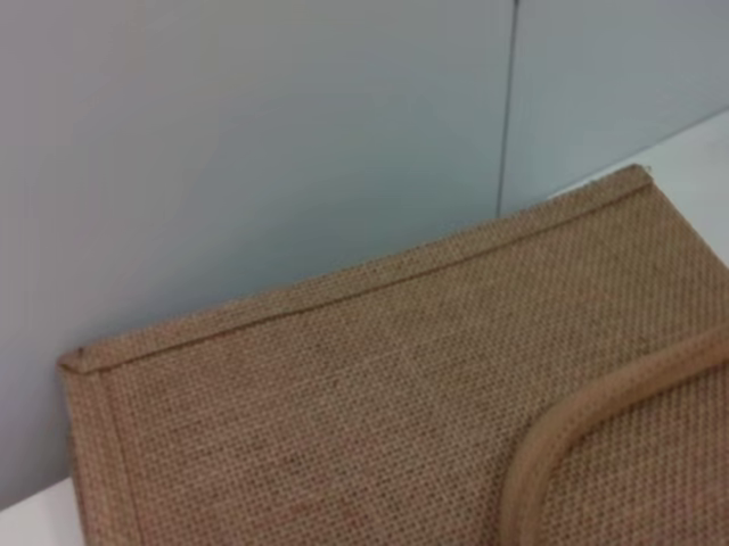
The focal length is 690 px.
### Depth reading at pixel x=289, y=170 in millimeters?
roughly 282 mm

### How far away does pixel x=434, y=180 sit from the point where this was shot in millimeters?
roughly 343 mm

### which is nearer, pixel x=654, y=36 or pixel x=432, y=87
pixel x=432, y=87

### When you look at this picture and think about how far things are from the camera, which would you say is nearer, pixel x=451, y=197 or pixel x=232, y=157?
pixel x=232, y=157

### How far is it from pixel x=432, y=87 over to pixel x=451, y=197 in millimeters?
roughly 63 mm

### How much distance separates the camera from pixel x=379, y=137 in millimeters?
roughly 306 mm

